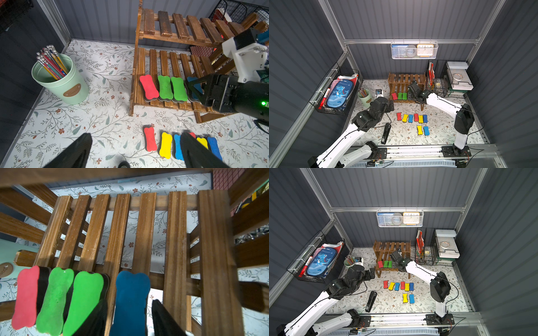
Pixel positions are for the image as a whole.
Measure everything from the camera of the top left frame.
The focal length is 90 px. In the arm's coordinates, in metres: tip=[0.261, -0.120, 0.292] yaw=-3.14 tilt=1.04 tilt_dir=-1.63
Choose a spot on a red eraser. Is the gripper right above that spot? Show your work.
Red eraser: pixel (148, 86)
Where the gripper would land: (126, 145)
Error right in the image ≈ 0.050 m
Error up in the image ≈ 0.124 m
Image right, in the arm's axes = (cos(yaw), sin(yaw)) = (cos(-3.14), sin(-3.14)) = (-1.000, -0.002)
Image up, in the arm's axes = (-sin(yaw), cos(yaw)) = (0.002, -1.000)
Move = error right × image right + error up × image up = 0.050 × (-1.000, -0.002) + 0.124 × (0.002, -1.000) = (-0.050, -0.124) m
Target = tip + move = (0.261, -0.120) + (-0.050, -0.124) = (0.211, -0.244) m
Length of the move = √((-0.050)² + (-0.124)²) = 0.134 m
Lined up (within 0.02 m)? 0.134 ≥ 0.02, so no
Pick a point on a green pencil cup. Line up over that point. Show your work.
Green pencil cup: pixel (61, 81)
Where the gripper would land: (126, 145)
Error right in the image ≈ -0.191 m
Error up in the image ≈ 0.137 m
Image right, in the arm's axes = (cos(yaw), sin(yaw)) = (cos(-3.14), sin(-3.14)) = (-1.000, -0.002)
Image up, in the arm's axes = (-sin(yaw), cos(yaw)) = (0.002, -1.000)
Move = error right × image right + error up × image up = -0.191 × (-1.000, -0.002) + 0.137 × (0.002, -1.000) = (0.191, -0.137) m
Target = tip + move = (0.261, -0.120) + (0.191, -0.137) = (0.452, -0.257) m
Length of the move = √(0.191² + (-0.137)²) = 0.235 m
Lined up before the move (within 0.02 m)? 0.235 ≥ 0.02, so no
